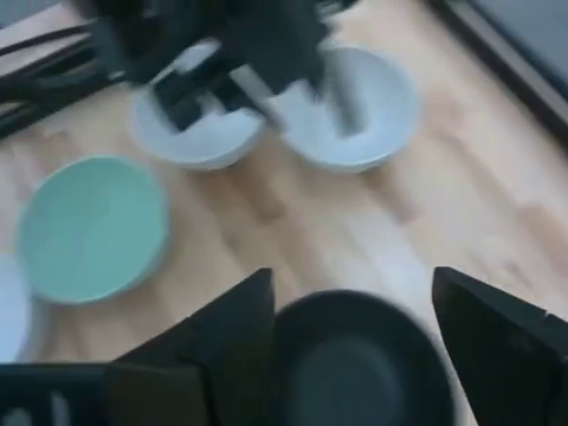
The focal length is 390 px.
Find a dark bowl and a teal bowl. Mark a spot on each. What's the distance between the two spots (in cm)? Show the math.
Dark bowl: at (359, 366), depth ≈ 31.9 cm
Teal bowl: at (94, 225), depth ≈ 42.4 cm
Gap in the image plane ≈ 30.4 cm
Depth gap = 42.4 - 31.9 = 10.5 cm
Distance = √(gap in the image plane² + depth gap²) = √(30.4² + 10.5²) = 32.2 cm
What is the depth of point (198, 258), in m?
0.435
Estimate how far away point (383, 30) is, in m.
0.533
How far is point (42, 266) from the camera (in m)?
0.377
